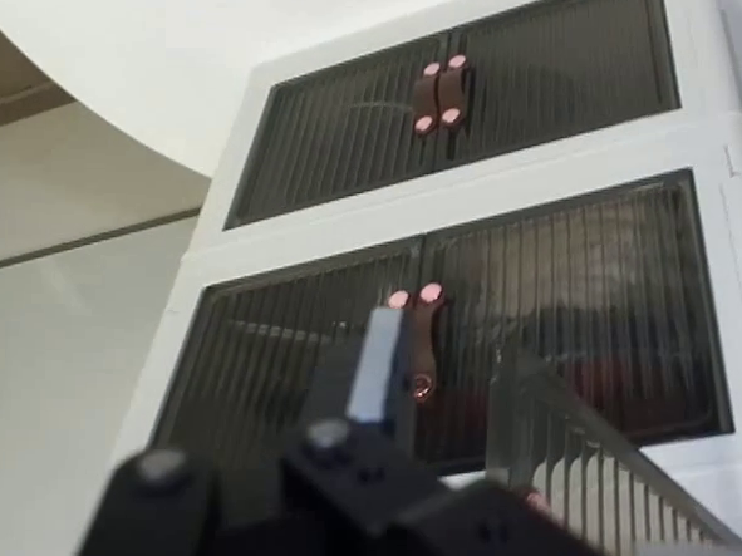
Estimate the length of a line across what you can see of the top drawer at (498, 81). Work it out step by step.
Physical span ≈ 37.7 cm
Edge pixels: (251, 148), (667, 36)
Apparent span = sqrt((667 - 251)^2 + (148 - 36)^2) = 431 px
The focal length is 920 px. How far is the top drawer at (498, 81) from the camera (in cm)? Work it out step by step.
Distance from the camera = focal length * physical span / apparent span = 920 * 37.7 / 431 = 80.5 cm
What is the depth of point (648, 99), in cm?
66.7
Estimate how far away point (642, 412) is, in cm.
49.3
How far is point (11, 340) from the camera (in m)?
1.304
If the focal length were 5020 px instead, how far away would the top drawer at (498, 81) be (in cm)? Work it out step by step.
Distance from the camera = focal length * physical span / apparent span = 5020 * 37.7 / 431 = 439.1 cm
